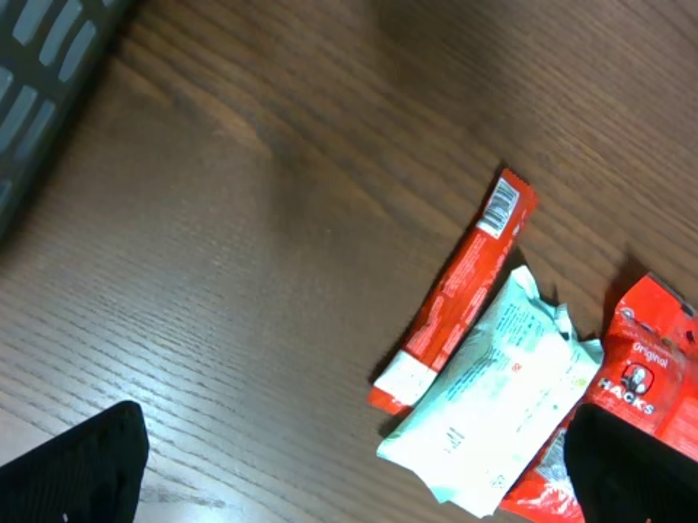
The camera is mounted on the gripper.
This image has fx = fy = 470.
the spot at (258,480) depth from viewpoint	261 mm.
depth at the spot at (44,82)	172 mm.
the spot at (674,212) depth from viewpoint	305 mm.
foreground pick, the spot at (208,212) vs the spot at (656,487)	The spot at (656,487).
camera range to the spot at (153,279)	247 mm.
